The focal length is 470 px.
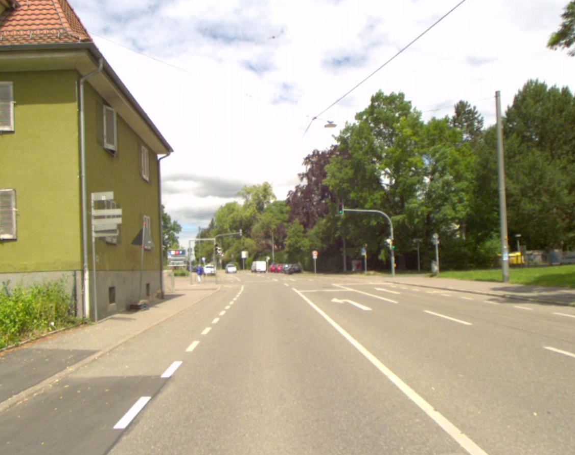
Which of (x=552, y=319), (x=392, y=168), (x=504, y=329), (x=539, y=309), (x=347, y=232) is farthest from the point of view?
(x=347, y=232)

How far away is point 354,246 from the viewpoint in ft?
189

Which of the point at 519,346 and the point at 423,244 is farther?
the point at 423,244

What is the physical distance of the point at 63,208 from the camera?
11.5 metres

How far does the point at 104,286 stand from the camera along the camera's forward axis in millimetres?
13130

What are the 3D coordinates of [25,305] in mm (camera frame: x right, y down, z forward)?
(-5494, 1634, 9312)

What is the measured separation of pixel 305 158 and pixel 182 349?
7035 centimetres

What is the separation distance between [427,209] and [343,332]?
35.8m

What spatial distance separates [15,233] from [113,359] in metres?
5.38

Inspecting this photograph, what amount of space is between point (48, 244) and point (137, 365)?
5.48m

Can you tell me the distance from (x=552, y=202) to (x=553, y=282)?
17.7m

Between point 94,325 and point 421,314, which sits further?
point 421,314

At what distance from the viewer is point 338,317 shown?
43.4ft

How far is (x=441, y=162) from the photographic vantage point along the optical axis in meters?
44.0

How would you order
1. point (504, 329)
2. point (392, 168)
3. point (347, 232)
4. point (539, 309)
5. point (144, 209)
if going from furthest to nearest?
point (347, 232) → point (392, 168) → point (144, 209) → point (539, 309) → point (504, 329)

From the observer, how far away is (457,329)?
10.6 metres

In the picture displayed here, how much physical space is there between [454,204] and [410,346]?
1480 inches

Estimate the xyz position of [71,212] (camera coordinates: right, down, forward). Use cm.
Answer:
(-549, -37, 1157)

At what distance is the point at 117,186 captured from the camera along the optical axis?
14764mm

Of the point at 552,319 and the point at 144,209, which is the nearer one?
the point at 552,319

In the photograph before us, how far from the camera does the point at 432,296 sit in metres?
20.2

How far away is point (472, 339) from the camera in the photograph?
9.37 m

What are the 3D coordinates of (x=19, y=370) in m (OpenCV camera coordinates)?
(-4.36, 2.31, 7.15)
